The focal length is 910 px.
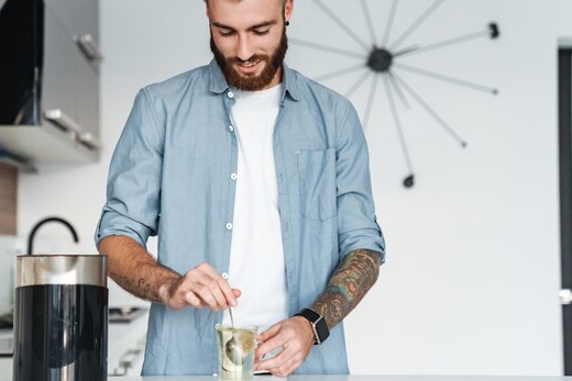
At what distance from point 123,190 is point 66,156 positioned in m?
1.89

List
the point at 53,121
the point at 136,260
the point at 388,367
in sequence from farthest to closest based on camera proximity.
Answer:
the point at 388,367, the point at 53,121, the point at 136,260

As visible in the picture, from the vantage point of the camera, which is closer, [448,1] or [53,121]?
[53,121]

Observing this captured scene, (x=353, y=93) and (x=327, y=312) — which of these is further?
(x=353, y=93)

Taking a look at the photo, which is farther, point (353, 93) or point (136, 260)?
point (353, 93)

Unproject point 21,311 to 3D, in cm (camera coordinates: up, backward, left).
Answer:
(-18, -137, 40)

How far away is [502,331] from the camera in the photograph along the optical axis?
12.8ft

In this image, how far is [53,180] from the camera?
12.6 feet

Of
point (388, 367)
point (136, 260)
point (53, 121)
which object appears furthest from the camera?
point (388, 367)

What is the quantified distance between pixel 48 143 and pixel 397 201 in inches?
59.8

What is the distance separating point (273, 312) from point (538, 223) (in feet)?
7.69

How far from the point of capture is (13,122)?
2778mm

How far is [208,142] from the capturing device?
6.21 feet

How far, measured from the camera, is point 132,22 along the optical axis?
154 inches

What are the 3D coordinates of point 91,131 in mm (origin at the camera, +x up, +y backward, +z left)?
(240, -3671, 786)

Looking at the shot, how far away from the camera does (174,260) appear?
6.05ft

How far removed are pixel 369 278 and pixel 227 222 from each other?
31 centimetres

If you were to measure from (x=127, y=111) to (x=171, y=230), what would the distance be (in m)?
2.13

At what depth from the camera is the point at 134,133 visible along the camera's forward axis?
1.86m

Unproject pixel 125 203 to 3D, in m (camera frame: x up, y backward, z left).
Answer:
(-0.03, -1.80, 0.32)

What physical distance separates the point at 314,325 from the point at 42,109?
1.52m

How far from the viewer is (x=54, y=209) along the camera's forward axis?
12.6ft

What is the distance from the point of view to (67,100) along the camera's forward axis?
319 centimetres
